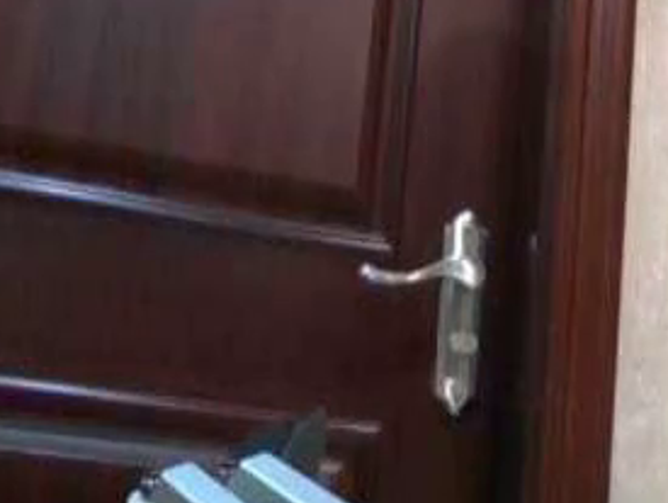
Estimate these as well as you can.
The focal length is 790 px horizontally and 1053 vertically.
point column 35, row 336 depth (from camera): 0.761m
range to point column 389, row 183: 0.779m
point column 353, row 105 depth value: 0.783m
range to point column 13, row 100: 0.774m
point column 382, row 487 z-depth: 0.760m
